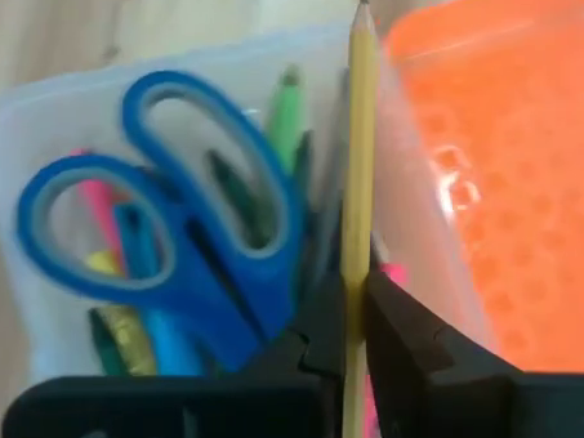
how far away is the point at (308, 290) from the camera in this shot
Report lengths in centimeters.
~14 centimeters
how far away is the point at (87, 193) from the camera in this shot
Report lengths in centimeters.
~15 centimeters
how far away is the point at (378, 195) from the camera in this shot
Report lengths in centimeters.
~15 centimeters
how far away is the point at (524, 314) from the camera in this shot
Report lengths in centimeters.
~18 centimeters
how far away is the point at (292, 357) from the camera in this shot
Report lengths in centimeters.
~6 centimeters
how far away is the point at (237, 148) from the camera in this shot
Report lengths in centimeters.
~16 centimeters
